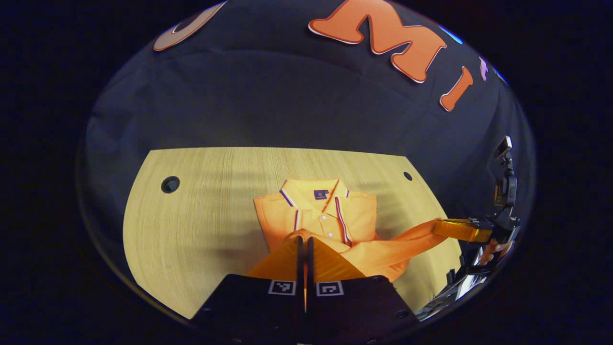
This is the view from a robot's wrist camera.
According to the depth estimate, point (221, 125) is 33.8 cm from the camera.
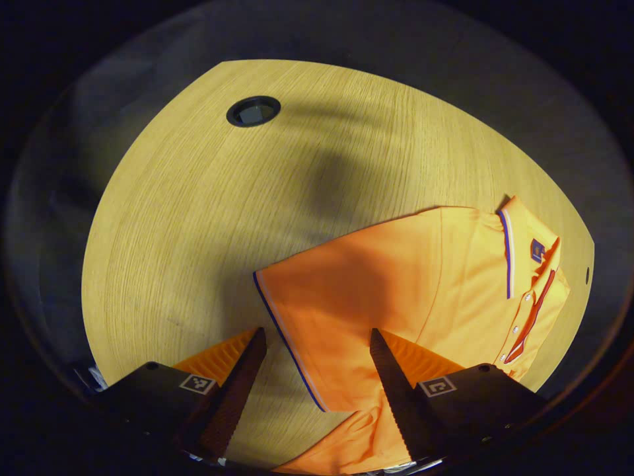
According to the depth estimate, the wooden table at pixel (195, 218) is 15.0 cm from the camera.
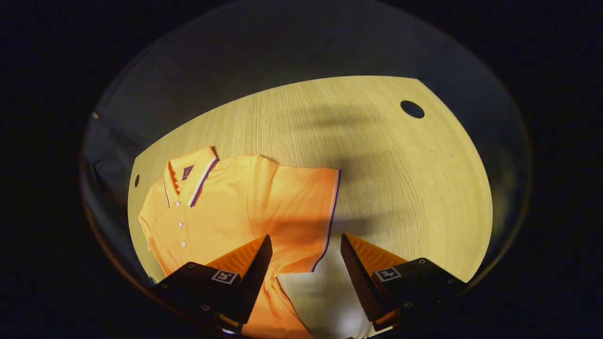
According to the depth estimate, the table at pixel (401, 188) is 15.6 cm from the camera.
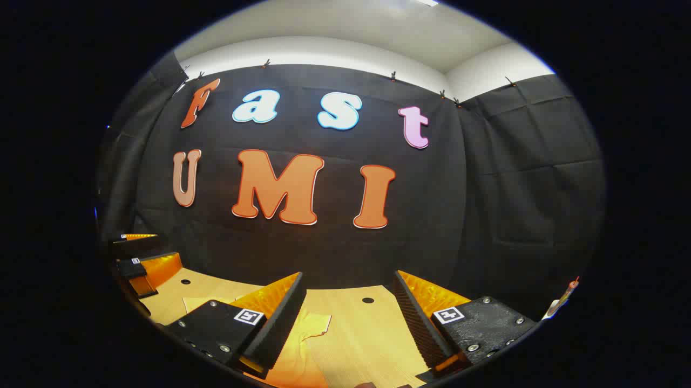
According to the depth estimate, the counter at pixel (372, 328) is 38.0 cm from the camera.
